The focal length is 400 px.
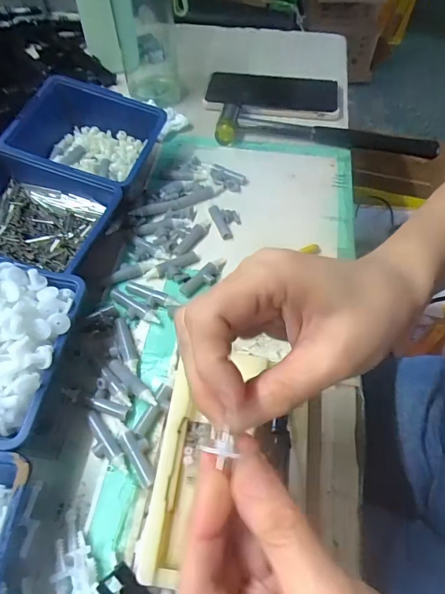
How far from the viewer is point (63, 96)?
0.403 m

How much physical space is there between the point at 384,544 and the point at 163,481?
163mm

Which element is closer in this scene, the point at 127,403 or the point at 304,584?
the point at 304,584

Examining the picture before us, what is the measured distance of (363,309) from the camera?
0.159 metres

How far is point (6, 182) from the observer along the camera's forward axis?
1.167 feet

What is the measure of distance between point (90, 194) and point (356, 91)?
1690 millimetres

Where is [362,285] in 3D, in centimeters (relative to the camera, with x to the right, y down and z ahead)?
(5.9, -0.5, 16.6)

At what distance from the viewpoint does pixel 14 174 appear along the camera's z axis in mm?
355

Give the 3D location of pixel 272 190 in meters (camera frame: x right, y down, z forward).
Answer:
(0.051, -0.108, 0.406)

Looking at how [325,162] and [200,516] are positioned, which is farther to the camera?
[325,162]

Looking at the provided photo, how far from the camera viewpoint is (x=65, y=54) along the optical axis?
1.666 ft

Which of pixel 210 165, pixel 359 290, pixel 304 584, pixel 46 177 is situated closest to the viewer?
pixel 304 584

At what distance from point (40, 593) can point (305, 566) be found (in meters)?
0.172

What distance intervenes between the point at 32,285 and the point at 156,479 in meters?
0.152

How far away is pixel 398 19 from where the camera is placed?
197.3 centimetres

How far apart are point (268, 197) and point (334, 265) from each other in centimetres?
25.0

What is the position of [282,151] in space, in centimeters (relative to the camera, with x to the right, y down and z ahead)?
(6.7, -16.0, 43.9)

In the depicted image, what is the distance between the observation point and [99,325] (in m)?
0.306

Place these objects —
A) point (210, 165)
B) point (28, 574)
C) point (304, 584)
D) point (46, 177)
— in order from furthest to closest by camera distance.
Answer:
point (210, 165)
point (46, 177)
point (28, 574)
point (304, 584)

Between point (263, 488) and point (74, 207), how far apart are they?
0.967 feet

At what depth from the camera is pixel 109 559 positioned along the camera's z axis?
0.222m

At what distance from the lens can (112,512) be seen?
240mm

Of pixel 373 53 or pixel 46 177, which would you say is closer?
pixel 46 177
